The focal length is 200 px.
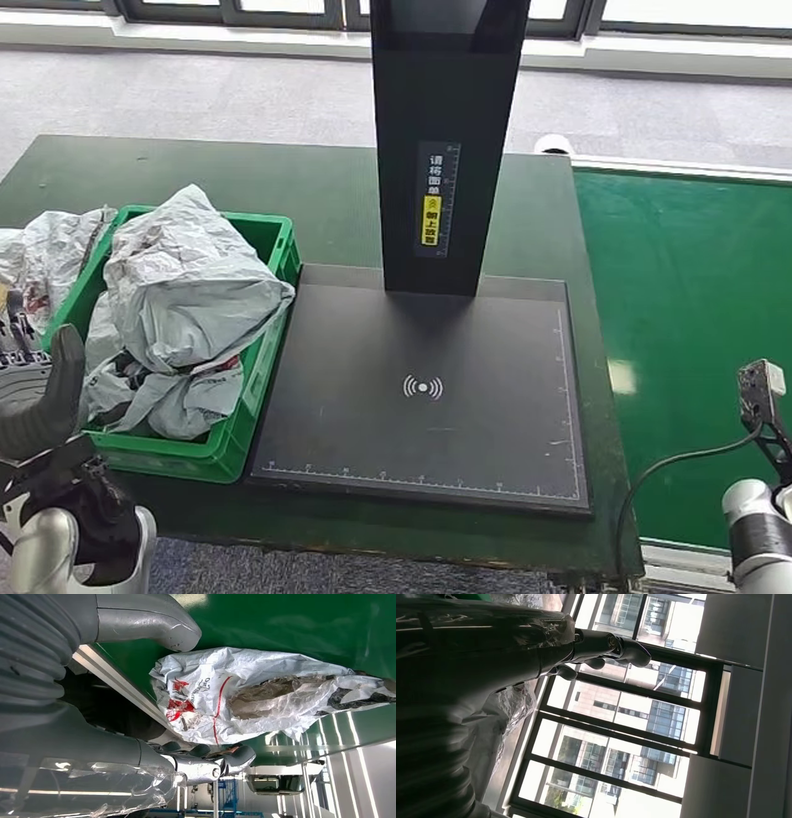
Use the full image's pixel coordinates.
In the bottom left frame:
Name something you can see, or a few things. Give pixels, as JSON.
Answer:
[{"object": "white plastic parcel", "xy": [243, 694]}]

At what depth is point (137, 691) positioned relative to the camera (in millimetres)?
395
